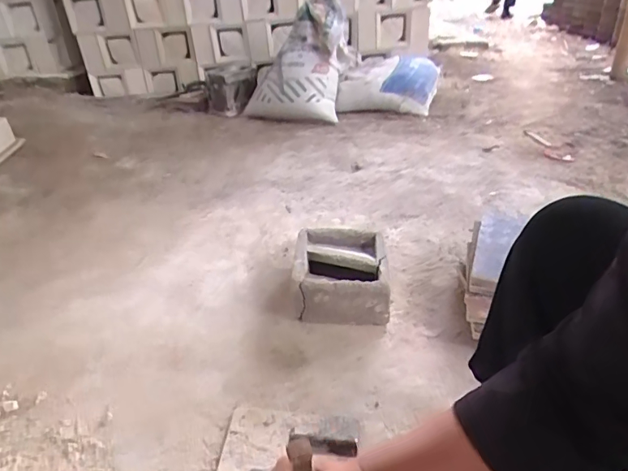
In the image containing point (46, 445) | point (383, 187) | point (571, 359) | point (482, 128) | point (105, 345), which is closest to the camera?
point (571, 359)

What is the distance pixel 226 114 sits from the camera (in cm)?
224.3

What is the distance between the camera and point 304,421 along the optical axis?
738 mm

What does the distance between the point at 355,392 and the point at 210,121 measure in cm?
166.4

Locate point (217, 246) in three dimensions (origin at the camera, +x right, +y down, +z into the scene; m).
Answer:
(-0.248, 0.028, 1.164)

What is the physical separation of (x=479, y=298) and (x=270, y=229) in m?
0.581

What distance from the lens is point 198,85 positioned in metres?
2.351

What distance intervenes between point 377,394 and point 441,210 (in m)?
0.685

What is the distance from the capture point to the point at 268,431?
724 mm

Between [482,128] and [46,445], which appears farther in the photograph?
[482,128]

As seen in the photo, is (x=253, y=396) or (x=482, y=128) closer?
(x=253, y=396)

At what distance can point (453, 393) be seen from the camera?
785 mm

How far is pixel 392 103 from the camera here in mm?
2580

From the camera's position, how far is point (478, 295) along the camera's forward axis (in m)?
0.853

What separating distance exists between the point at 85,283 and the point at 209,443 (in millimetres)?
504

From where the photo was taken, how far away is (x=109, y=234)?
3.776ft

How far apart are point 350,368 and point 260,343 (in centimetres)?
18.3

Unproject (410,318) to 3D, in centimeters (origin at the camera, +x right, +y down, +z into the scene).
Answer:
(19.8, 17.1, 93.8)

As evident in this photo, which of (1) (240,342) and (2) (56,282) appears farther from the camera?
(2) (56,282)

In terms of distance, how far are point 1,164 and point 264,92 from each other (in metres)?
1.282

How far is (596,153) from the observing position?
5.596 feet

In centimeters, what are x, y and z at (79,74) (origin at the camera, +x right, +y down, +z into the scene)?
(-100.2, -68.7, 194.3)

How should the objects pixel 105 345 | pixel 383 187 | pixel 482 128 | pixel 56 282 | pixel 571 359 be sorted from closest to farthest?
pixel 571 359, pixel 105 345, pixel 56 282, pixel 383 187, pixel 482 128
